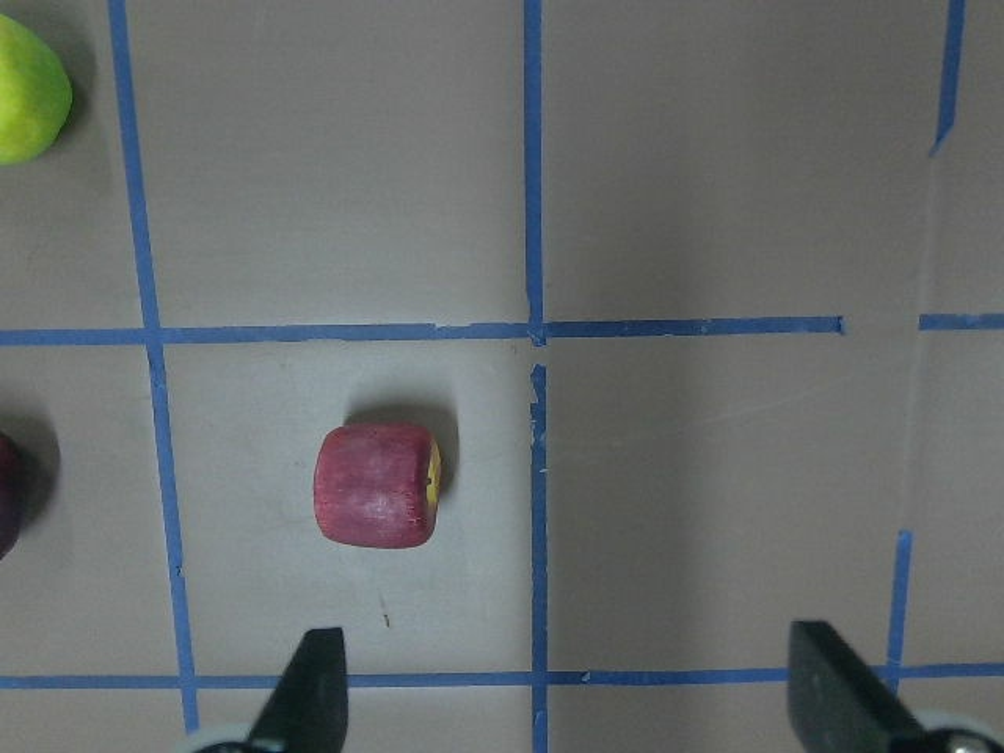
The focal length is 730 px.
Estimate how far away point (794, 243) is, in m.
0.45
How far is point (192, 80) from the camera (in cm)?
43.1
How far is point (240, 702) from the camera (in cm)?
50.3
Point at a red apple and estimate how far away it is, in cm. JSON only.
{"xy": [378, 469], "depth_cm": 40.9}
